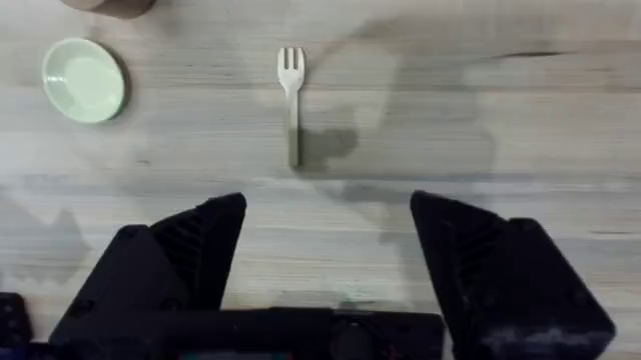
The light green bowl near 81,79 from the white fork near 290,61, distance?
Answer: 207 millimetres.
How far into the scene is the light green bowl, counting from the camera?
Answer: 356 millimetres.
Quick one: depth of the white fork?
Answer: 338 millimetres.
